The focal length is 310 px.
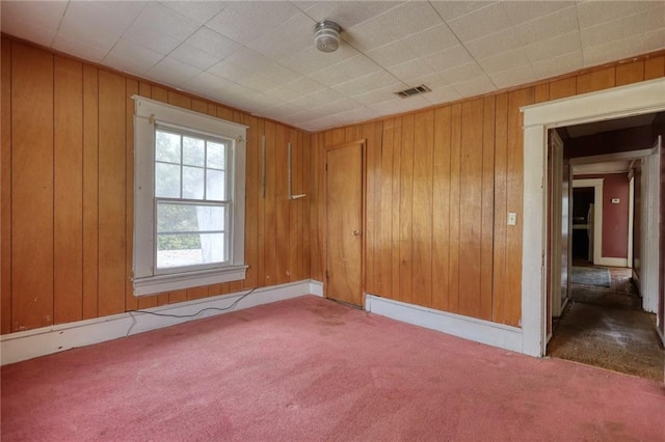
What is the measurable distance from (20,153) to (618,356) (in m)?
5.22

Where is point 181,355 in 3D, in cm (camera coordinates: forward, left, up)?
(259, 126, -112)

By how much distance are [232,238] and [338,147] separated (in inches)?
75.3

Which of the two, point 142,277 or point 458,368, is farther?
point 142,277

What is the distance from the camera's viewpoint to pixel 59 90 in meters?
2.56

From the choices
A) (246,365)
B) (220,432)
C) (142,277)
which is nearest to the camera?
(220,432)

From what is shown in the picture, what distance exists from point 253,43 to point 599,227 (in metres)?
9.43

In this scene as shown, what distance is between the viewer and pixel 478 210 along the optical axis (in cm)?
312

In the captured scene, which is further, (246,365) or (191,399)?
(246,365)

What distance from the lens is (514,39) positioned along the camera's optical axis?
2164 millimetres

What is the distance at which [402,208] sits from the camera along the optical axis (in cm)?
371

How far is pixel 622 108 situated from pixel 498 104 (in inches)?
36.1

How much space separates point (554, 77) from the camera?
2666 millimetres

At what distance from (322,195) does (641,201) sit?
15.5 feet

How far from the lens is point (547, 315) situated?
2.95 m

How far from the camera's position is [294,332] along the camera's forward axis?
10.4ft

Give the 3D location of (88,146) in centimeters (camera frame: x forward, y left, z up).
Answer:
(272, 214, 65)

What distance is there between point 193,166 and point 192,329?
1.75 m

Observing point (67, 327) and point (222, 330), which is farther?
point (222, 330)

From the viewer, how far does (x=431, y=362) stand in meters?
2.58

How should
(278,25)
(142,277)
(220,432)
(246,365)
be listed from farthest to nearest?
(142,277)
(246,365)
(278,25)
(220,432)

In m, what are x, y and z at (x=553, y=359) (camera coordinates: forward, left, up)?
(2.67, -1.90, -1.19)

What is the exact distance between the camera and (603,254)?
793cm
